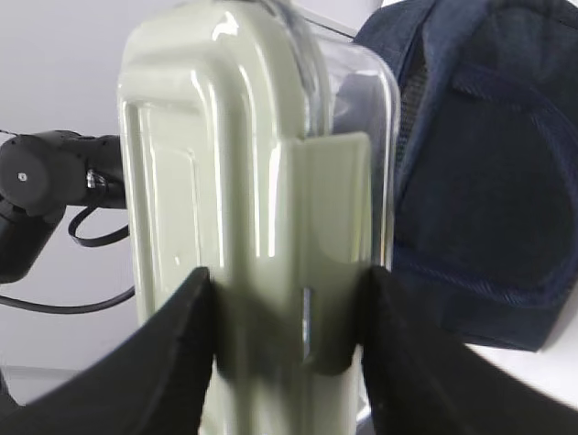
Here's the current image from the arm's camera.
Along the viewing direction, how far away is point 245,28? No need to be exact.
About 9 cm
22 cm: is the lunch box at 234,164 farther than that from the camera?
No
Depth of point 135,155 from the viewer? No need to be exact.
About 14 cm
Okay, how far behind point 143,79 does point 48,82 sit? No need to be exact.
About 60 cm
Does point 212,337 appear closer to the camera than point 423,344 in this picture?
No
